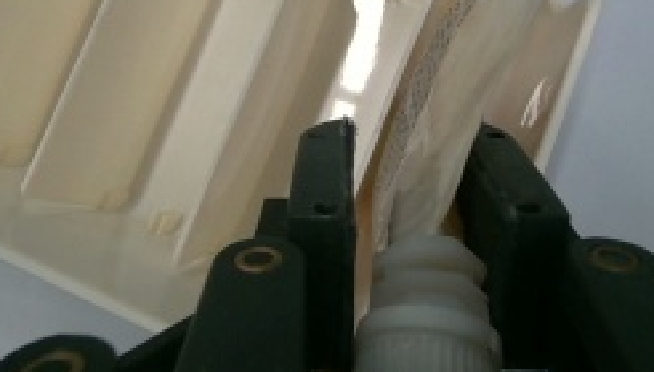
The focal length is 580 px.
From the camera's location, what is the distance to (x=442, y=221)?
9.6 cm

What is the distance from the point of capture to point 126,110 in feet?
0.740

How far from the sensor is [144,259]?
19.8 centimetres

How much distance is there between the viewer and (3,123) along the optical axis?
233 millimetres

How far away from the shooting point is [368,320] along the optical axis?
8.0 centimetres

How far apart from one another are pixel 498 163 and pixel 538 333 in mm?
26

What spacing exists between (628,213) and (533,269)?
170 millimetres

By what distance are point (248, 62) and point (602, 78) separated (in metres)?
0.145

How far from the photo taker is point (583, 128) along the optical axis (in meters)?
0.226

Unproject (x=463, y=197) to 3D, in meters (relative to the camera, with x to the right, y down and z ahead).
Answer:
(0.023, 0.002, 0.098)

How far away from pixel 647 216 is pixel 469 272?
0.560ft

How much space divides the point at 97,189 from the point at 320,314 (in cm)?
17.2

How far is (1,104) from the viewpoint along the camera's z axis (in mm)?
229

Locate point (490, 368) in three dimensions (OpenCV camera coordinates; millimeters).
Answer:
(21, 23, 76)

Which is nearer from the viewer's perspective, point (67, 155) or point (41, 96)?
point (67, 155)

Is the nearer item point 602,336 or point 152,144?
point 602,336

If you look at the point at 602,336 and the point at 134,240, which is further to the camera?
the point at 134,240

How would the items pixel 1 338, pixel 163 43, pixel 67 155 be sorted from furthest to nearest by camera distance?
pixel 1 338 → pixel 163 43 → pixel 67 155

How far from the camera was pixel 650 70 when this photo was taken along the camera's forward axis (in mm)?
223

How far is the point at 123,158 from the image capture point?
235 mm

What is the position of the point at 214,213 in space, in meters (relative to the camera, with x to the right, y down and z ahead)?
(-0.039, 0.009, 0.205)

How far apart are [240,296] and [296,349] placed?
0.011 m

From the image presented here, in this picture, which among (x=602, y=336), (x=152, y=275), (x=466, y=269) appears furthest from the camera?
(x=152, y=275)
